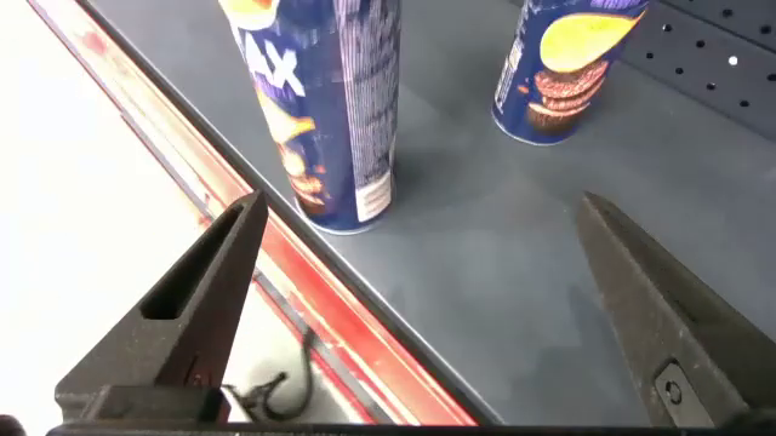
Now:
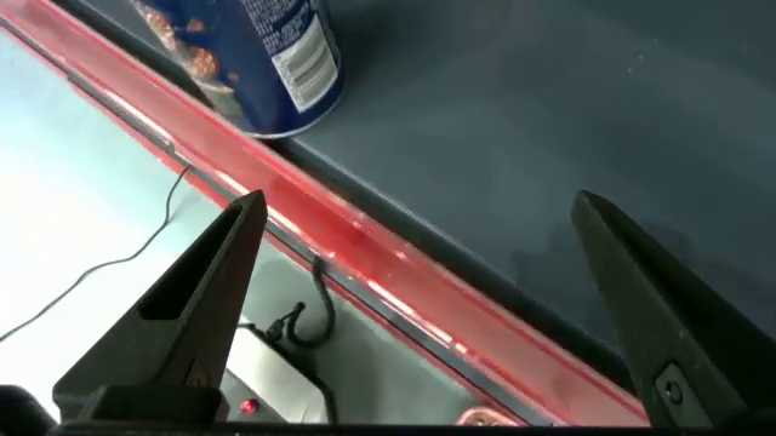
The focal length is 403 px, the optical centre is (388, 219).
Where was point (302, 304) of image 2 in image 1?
[284, 375]
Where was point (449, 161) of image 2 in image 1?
[477, 324]
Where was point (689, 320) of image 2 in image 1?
on the gripper
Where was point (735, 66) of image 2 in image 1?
hidden
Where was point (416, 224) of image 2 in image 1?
[445, 371]
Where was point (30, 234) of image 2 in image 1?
[39, 250]
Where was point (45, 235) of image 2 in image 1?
[53, 254]
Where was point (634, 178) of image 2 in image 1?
[614, 368]
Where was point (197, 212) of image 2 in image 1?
hidden
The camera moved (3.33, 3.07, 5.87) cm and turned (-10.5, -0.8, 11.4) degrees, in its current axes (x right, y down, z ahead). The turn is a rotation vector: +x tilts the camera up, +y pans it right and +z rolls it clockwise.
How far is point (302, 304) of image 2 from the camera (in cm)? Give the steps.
In image 1: (284, 375)
Lens distortion: small
Corrected for the turn = (284, 375) rotated by (10.5, 0.8, -11.4) degrees = (319, 311)
Parallax in x = 319 − 302 = 17 px
Pixels from centre = 319 − 388 = -69 px
Depth = (focal length × move right − pixels from centre × move ahead) ÷ parallax = (403 × 3.33 − (-69) × 5.87) ÷ 17 = (1341.99 − (-405.03)) ÷ 17 = 1747.02 ÷ 17 = 102.8 cm
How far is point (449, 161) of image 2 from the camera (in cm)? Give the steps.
In image 1: (477, 324)
Lens distortion: small
Corrected for the turn = (477, 324) rotated by (10.5, 0.8, -11.4) degrees = (492, 229)
Parallax in y = 229 − 161 = 68 px
Pixels from centre = 229 − 219 = 10 px
Depth = (focal length × move down − pixels from centre × move ahead) ÷ parallax = (403 × 3.07 − 10 × 5.87) ÷ 68 = (1237.21 − 58.7) ÷ 68 = 1178.51 ÷ 68 = 17.3 cm
